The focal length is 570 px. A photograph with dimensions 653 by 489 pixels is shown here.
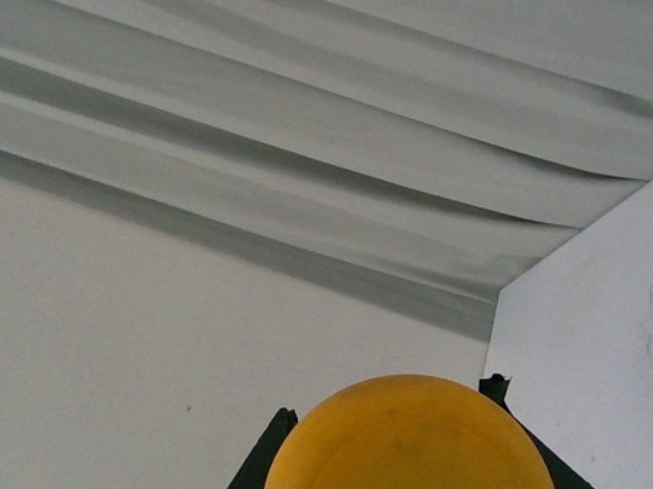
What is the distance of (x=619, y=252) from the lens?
2.062 ft

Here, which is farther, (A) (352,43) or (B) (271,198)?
(B) (271,198)

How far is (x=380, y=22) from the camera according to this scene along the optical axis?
484mm

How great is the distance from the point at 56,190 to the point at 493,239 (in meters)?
0.688

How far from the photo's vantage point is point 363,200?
754 millimetres

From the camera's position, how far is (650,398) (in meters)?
0.501

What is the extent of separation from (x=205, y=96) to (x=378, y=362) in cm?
50.1

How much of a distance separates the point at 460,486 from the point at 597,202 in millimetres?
677

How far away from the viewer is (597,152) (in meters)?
0.584

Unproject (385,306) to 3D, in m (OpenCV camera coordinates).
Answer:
(0.099, 0.104, 0.945)

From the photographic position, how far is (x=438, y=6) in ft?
1.472

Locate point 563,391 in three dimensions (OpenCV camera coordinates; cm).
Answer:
(27.4, 17.0, 64.9)

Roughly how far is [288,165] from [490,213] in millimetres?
264

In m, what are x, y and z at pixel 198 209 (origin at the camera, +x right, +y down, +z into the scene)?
(-0.204, -0.055, 0.912)

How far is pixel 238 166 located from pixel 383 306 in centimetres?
35.4

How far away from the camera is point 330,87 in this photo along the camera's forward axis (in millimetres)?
568

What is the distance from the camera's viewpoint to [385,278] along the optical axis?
96.3cm

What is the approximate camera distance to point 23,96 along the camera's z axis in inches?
28.02

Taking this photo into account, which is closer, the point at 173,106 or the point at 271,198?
the point at 173,106

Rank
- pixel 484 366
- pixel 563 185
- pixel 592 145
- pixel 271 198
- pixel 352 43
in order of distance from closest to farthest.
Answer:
1. pixel 352 43
2. pixel 592 145
3. pixel 563 185
4. pixel 271 198
5. pixel 484 366

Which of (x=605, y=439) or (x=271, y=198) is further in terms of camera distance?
(x=271, y=198)

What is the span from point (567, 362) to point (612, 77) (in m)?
0.332

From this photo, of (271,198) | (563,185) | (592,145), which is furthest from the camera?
(271,198)
